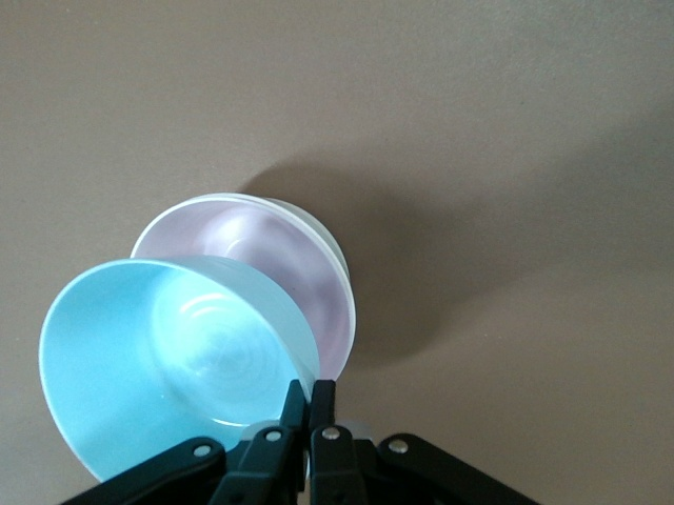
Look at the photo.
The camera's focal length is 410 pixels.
viewer distance to the point at (114, 350) (metres):
0.179
the white bowl at (337, 255) → the pink bowl at (274, 253) length (metres):
0.035
camera range to the white bowl at (337, 255) (metres):
0.222
front-most of the point at (518, 304), the point at (83, 421):
point at (83, 421)
